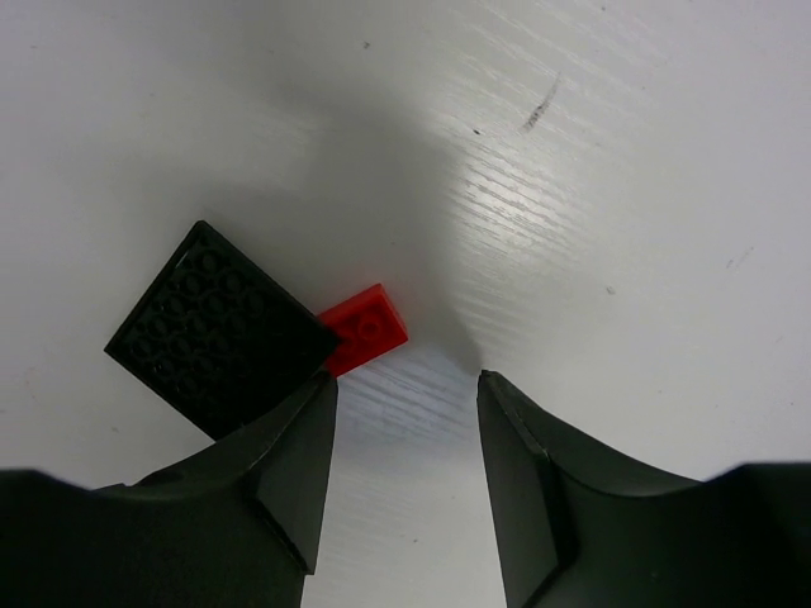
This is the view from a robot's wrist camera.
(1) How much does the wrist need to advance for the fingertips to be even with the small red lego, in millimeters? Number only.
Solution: 6
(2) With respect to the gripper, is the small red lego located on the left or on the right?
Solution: left
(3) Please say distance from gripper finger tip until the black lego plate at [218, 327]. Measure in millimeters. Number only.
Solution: 55
